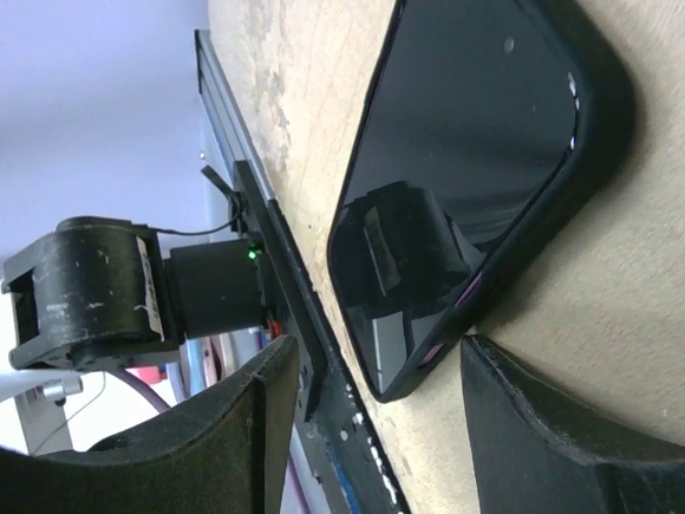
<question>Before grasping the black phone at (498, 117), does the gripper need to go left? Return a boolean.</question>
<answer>false</answer>
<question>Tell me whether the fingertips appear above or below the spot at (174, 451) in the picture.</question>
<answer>The fingertips appear above the spot at (174, 451) in the picture.</answer>
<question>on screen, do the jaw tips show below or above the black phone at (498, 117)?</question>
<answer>The jaw tips appear below the black phone at (498, 117) in the camera image.</answer>
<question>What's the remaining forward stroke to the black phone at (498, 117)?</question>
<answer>The black phone at (498, 117) is 0.014 metres ahead.</answer>
